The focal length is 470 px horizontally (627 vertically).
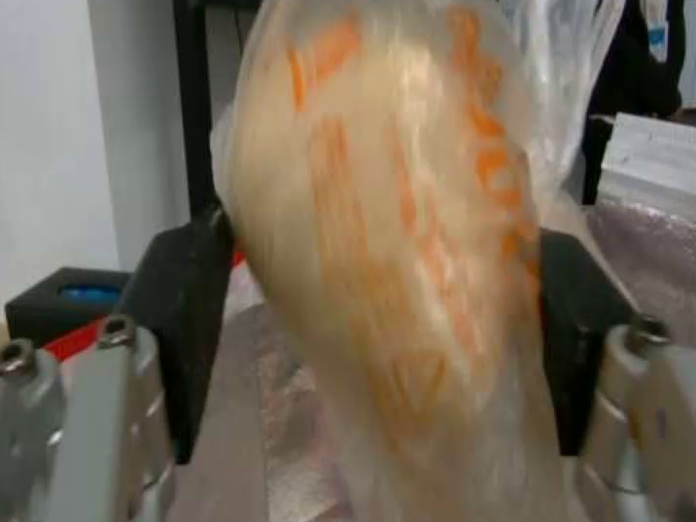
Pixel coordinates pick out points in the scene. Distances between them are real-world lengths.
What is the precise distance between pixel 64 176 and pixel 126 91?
0.470 ft

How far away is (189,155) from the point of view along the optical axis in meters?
0.81

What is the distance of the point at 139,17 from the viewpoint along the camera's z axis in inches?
29.98

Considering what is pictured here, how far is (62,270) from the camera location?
2.515ft

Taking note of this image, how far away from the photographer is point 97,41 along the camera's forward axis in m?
0.68

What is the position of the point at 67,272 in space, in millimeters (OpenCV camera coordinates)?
(-465, 15, 758)

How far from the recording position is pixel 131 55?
752mm

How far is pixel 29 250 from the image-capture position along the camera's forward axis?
2.588 feet

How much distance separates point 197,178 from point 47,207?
0.25m

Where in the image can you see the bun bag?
(400, 267)

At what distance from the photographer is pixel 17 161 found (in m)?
0.74

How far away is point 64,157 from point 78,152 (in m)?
0.03

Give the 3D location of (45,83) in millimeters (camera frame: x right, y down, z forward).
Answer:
(-470, -207, 696)

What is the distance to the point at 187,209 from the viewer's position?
0.95 meters

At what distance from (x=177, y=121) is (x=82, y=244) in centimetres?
25.0
